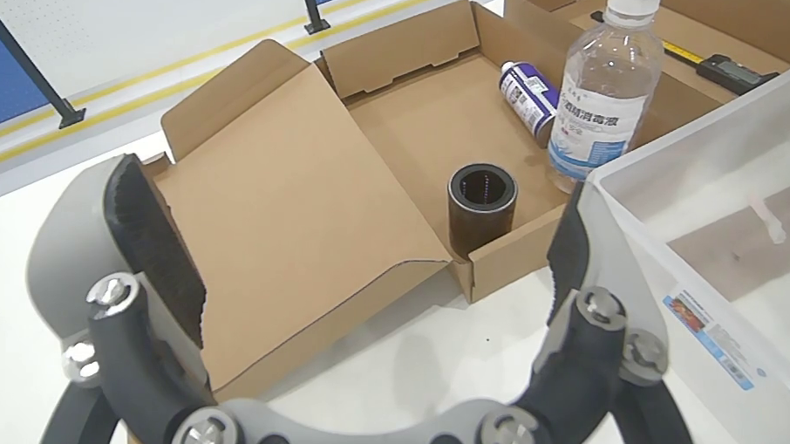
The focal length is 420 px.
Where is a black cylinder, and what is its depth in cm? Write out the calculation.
Location: (479, 206)
Edge pixels: (447, 211), (514, 211)
Span in pixels = 514 - 447 = 67 px
True span: about 4.7 cm
Distance = focal length * true span / span in pixels = 420 * 4.7 / 67 = 29.5 cm
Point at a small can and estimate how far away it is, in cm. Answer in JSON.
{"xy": [529, 94], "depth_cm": 41.8}
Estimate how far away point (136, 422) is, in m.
0.065
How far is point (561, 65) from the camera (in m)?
0.425
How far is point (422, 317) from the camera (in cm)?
32.5
